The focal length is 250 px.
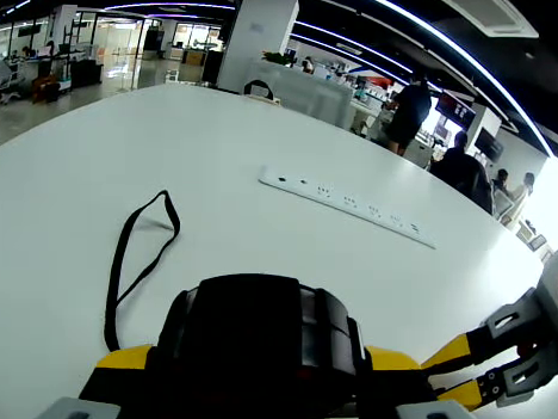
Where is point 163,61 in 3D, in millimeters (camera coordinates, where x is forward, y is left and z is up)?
(4638, 2567, 3490)

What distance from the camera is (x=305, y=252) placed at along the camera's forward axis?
0.235 metres

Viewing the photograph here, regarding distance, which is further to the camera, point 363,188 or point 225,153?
point 363,188

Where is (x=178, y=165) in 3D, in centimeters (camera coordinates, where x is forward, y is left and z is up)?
(29.5, 12.5, 5.7)

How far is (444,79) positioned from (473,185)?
5882 millimetres

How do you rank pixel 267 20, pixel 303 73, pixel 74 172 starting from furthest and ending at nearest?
pixel 267 20, pixel 303 73, pixel 74 172

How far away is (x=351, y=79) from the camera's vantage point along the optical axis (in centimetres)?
520.5

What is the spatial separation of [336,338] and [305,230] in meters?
0.190

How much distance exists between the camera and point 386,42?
15.085 feet

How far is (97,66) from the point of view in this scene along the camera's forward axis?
3.006 m

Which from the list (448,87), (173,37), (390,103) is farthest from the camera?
(448,87)

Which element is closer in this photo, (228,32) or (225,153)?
(225,153)

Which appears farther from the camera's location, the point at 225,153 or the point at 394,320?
the point at 225,153

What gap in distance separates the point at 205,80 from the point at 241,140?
486.5 centimetres

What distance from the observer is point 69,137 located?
0.281 metres

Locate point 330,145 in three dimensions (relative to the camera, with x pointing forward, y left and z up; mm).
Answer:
(599, -128, 160)

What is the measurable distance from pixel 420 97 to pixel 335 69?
13.096ft

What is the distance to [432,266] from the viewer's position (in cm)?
29.4

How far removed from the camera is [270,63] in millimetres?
867

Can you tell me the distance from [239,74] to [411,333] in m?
5.007

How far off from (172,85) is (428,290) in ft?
2.994

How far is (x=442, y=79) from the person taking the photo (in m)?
4.820

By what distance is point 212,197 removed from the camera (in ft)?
0.856
